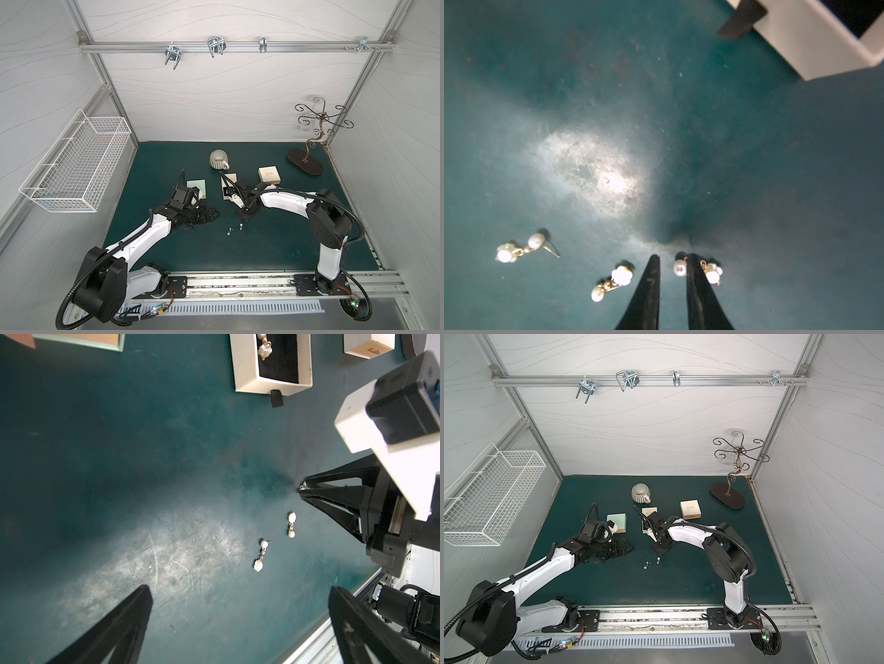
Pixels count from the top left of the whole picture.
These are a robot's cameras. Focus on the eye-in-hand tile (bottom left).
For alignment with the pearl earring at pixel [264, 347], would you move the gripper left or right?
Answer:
right
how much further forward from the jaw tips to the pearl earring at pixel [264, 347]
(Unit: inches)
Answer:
5.0
